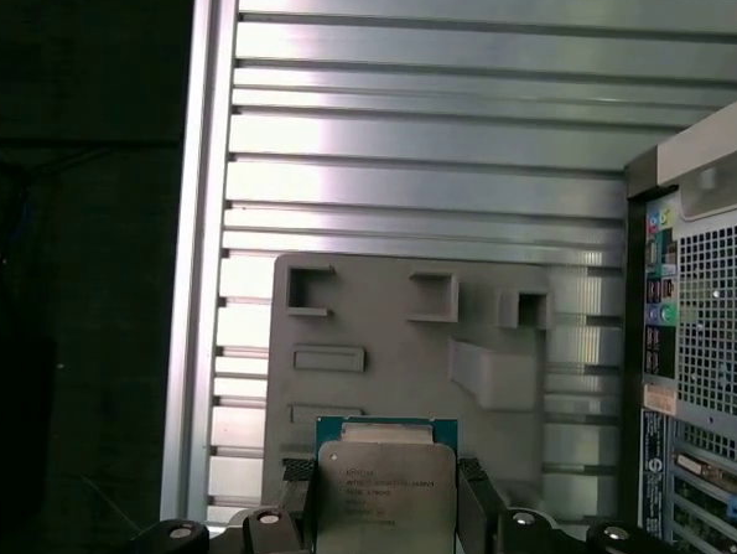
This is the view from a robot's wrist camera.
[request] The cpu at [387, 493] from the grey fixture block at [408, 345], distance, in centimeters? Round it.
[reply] 24 centimeters
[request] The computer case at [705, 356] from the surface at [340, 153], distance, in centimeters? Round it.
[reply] 30 centimeters
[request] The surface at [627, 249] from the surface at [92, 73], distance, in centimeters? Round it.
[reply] 135 centimeters
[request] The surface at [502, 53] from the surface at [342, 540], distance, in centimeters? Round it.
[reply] 39 centimeters
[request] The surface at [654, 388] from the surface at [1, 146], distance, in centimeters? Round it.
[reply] 131 centimeters
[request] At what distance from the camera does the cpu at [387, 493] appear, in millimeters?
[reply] 149 millimeters
